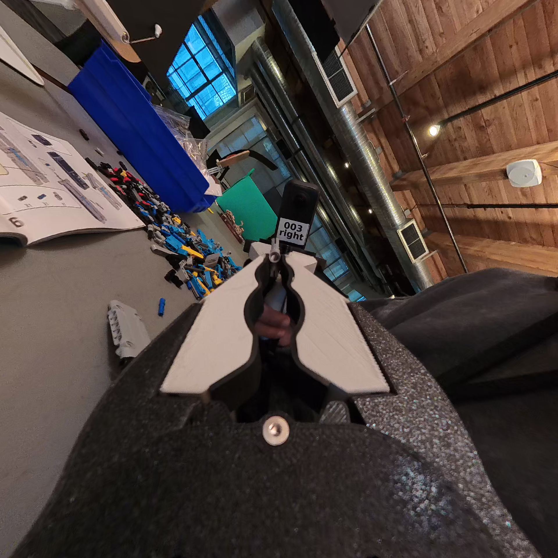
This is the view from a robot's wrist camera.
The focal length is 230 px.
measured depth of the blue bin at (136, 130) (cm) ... 44
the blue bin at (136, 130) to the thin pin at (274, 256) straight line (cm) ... 49
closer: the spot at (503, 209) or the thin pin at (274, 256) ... thin pin at (274, 256)
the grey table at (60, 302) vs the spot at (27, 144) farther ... spot at (27, 144)
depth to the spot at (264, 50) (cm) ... 471
